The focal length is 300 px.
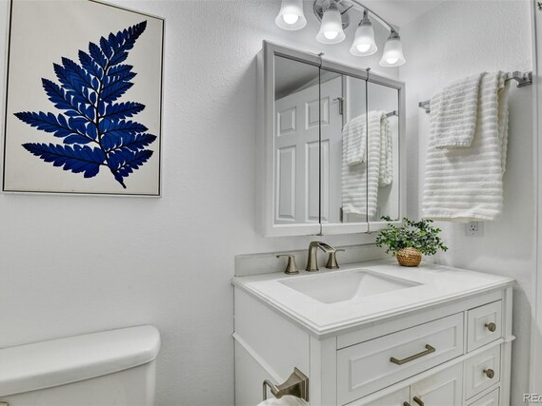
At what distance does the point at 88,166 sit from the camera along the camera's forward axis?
105 centimetres

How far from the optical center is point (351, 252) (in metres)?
1.55

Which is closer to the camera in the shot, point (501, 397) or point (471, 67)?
point (501, 397)

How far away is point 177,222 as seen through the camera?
1181mm

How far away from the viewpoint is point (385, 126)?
1.59 m

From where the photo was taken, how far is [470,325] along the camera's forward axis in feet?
3.48

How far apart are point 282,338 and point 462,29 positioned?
1.64 meters

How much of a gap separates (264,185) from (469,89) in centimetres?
96

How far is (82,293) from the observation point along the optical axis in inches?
41.0

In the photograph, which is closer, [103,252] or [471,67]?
[103,252]

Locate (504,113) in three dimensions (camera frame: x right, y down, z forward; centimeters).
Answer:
(97, -37, 123)

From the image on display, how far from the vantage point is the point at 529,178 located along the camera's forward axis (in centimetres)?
121

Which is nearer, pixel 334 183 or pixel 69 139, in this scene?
pixel 69 139

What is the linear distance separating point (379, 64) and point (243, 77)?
0.81 m

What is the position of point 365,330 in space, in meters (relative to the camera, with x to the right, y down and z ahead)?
(0.26, 0.35, 0.83)

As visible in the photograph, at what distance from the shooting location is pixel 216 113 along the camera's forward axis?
126 cm

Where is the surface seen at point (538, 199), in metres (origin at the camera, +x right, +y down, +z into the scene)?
(1.05, -0.01, 1.16)

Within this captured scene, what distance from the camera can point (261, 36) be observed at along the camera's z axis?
136cm

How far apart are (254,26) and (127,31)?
53 centimetres

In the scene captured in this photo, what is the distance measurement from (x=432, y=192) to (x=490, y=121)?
365 millimetres

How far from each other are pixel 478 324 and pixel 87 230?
56.3 inches
